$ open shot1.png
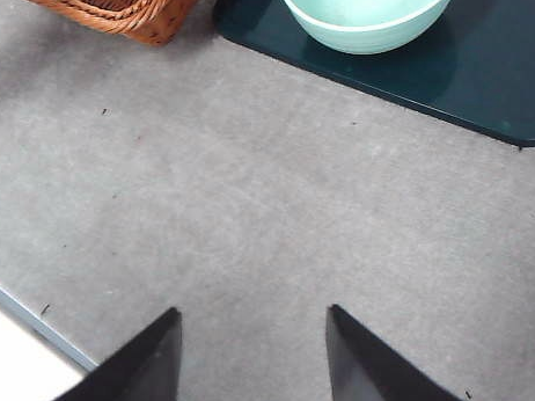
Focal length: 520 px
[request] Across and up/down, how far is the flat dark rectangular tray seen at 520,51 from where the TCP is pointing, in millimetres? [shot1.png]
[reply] 175 mm right, then 38 mm up
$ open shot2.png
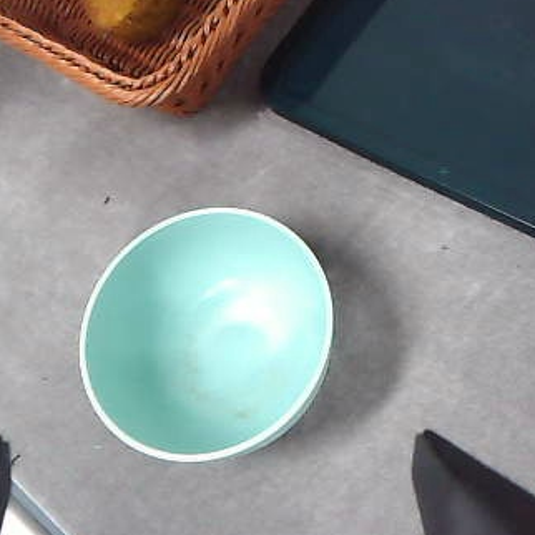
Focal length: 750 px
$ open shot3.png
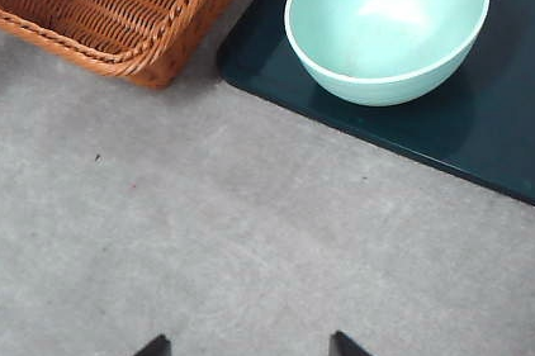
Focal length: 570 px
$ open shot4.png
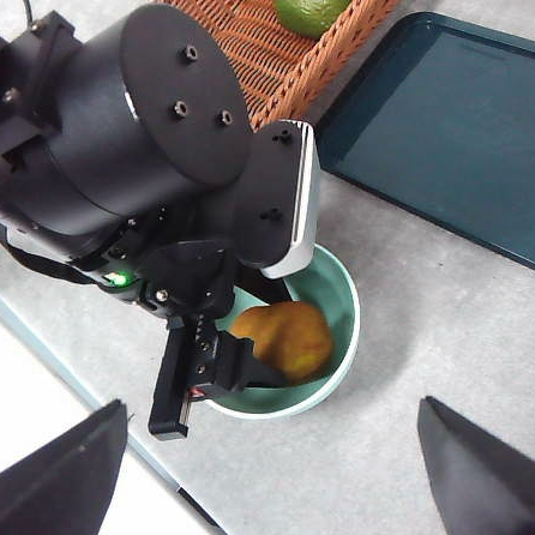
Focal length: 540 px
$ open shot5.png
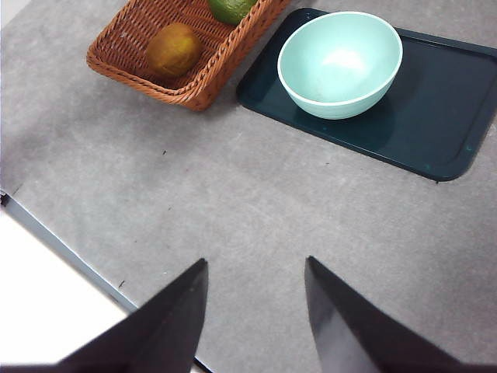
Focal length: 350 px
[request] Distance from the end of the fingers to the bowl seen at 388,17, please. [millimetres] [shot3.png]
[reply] around 339 mm
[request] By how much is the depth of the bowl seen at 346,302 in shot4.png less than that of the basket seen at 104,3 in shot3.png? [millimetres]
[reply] 149 mm
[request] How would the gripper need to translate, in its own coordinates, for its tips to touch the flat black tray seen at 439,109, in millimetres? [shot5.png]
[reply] 187 mm right, then 15 mm up, then 256 mm forward
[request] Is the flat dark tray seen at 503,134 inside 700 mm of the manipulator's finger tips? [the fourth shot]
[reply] yes
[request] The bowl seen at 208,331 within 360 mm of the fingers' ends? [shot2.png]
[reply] yes
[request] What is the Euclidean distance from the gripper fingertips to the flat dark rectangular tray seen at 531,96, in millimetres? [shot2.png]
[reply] around 330 mm
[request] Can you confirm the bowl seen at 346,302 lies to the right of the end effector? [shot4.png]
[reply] yes
